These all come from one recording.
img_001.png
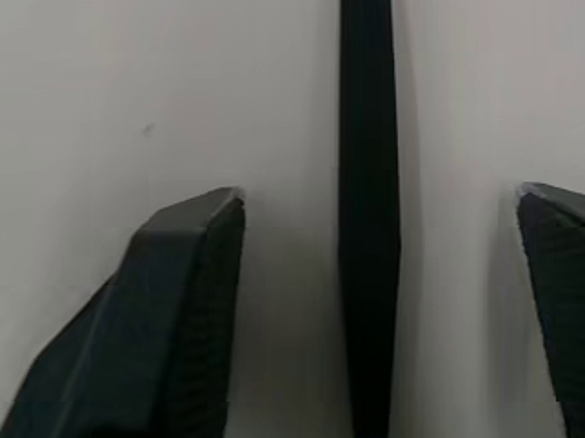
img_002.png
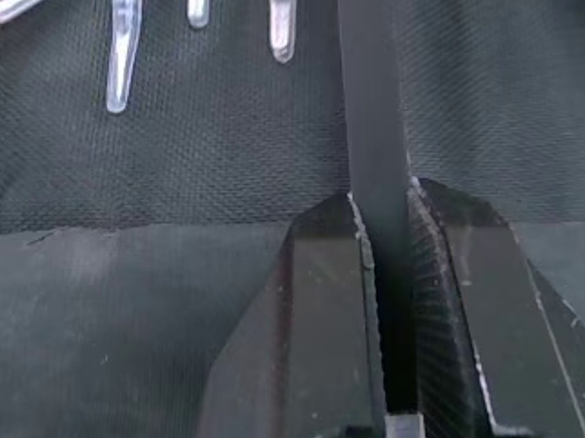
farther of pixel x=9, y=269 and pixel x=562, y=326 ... pixel x=9, y=269
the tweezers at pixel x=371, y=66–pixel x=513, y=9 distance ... 3.7 centimeters
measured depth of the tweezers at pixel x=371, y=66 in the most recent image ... 11.5 centimeters
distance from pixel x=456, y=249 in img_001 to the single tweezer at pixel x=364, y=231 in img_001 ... 1.3 centimeters
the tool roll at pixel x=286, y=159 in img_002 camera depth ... 12.0 centimeters
